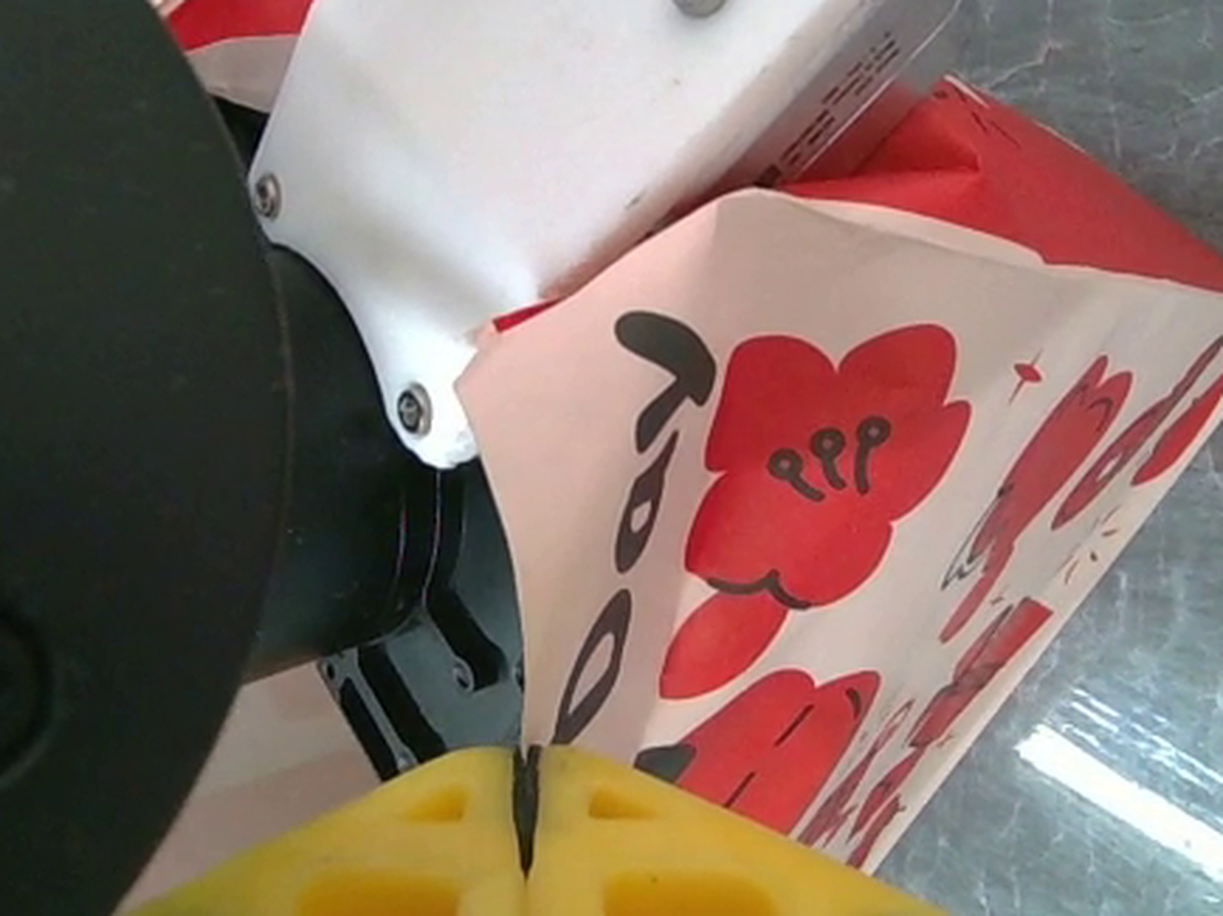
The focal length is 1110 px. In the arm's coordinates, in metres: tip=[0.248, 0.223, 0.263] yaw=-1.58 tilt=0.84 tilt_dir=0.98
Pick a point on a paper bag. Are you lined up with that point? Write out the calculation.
Paper bag: pixel (818, 460)
Spot straight below the gripper: (1203, 504)
Gap right in the image ≈ -0.003 m
Gap up in the image ≈ 0.025 m
Image right, in the arm's axes = (cos(yaw), sin(yaw)) = (cos(-1.58), sin(-1.58)) = (-0.009, -1.000)
Image up, in the arm's axes = (-sin(yaw), cos(yaw)) = (1.000, -0.009)
Move = gap right * image right + gap up * image up = -0.003 * (-0.009, -1.000) + 0.025 * (1.000, -0.009) = (0.025, 0.003) m
Goal = tip + move = (0.248, 0.223) + (0.025, 0.003) = (0.273, 0.226) m
Length of the move = sqrt(0.025^2 + 0.003^2) = 0.025 m
Lined up (within 0.02 m)? 0.025 >= 0.02, so no
